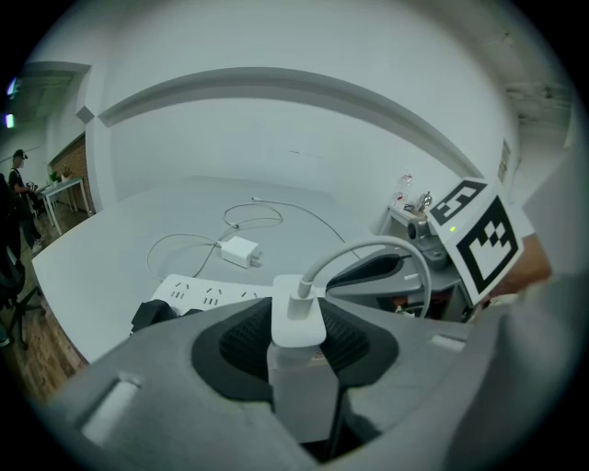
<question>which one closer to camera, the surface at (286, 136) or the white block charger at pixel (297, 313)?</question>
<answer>white block charger at pixel (297, 313)</answer>
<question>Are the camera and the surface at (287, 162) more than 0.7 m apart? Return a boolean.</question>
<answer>True</answer>
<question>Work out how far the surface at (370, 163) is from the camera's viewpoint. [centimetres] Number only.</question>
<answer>90.2</answer>
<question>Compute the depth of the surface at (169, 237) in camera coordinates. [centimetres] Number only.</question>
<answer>25.1</answer>
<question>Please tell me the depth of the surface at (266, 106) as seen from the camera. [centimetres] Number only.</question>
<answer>73.6</answer>
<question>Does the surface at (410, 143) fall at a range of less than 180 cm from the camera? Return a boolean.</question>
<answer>True</answer>
